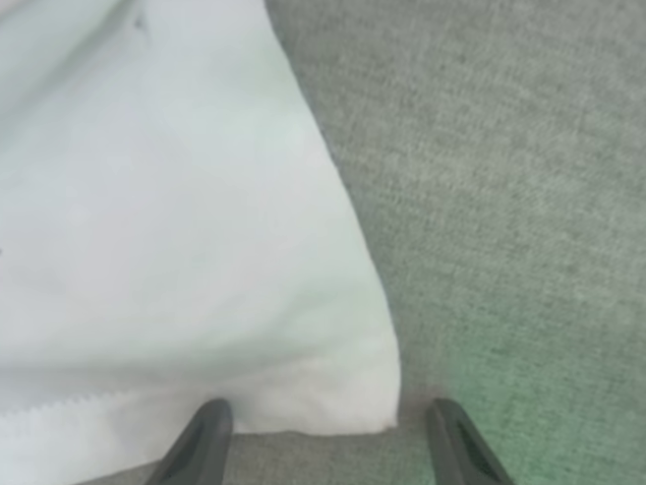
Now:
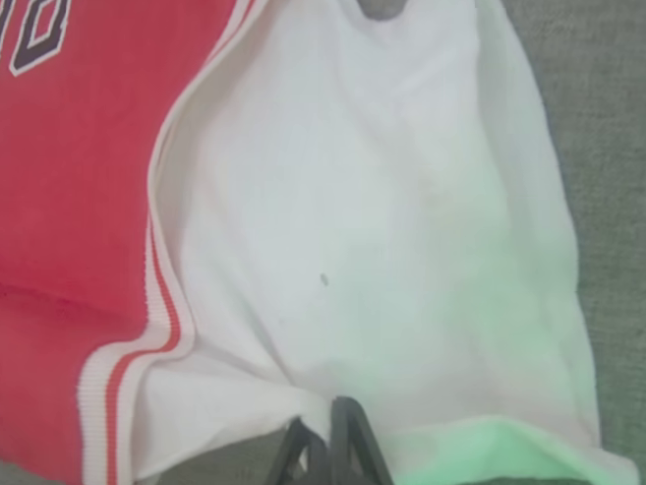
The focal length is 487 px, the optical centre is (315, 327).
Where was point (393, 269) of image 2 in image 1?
out of view
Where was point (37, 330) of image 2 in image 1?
out of view
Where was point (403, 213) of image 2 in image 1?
out of view
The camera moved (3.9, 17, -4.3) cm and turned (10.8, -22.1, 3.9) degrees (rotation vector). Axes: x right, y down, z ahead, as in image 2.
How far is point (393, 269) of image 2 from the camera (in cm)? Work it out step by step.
In image 1: out of view, so can't triangulate
Estimated depth ≈ 11.7 cm
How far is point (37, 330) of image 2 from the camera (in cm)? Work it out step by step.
In image 1: out of view, so can't triangulate
Estimated depth ≈ 15.0 cm
